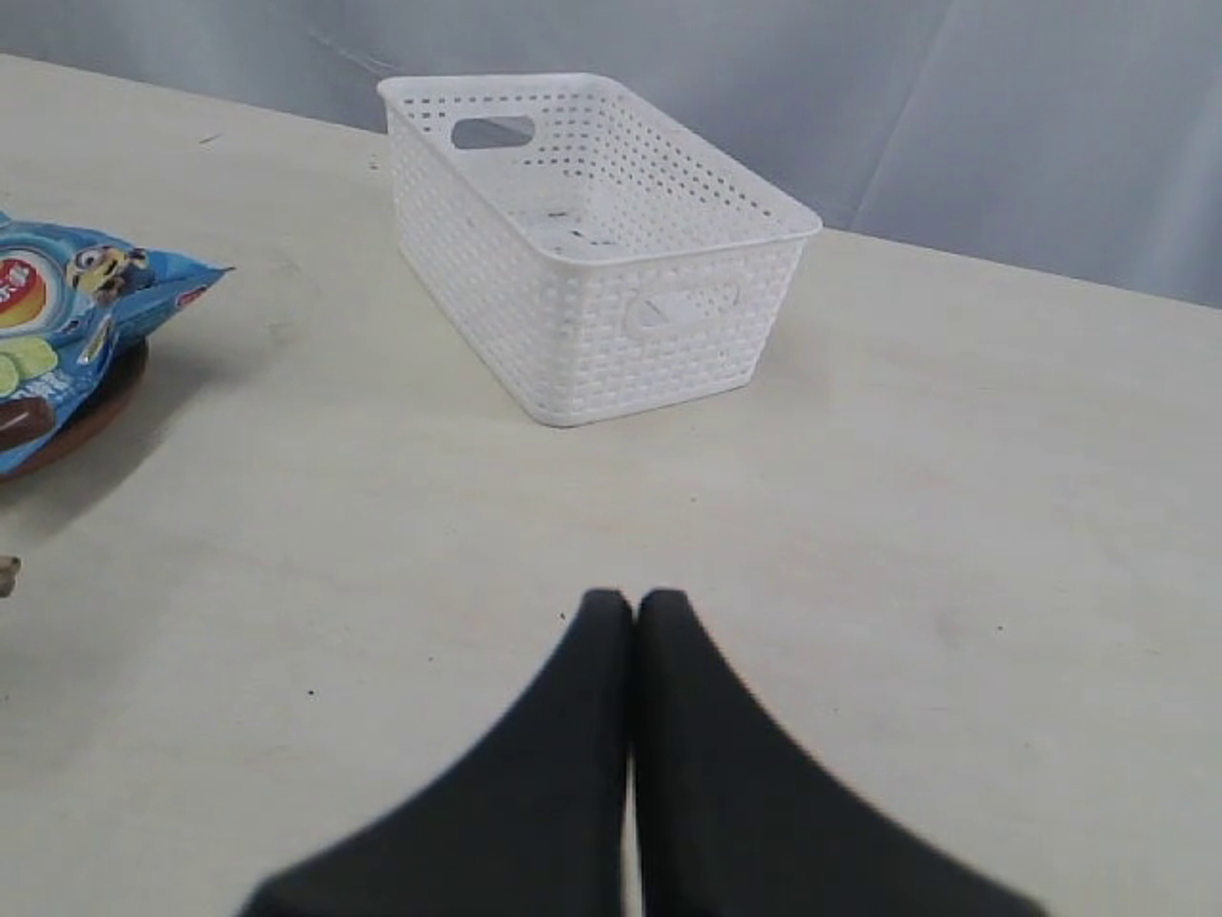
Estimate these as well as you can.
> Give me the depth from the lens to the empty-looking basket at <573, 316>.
The empty-looking basket at <573, 316> sits about 38.4 cm away.
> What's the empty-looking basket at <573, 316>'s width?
I'd estimate 22.7 cm.
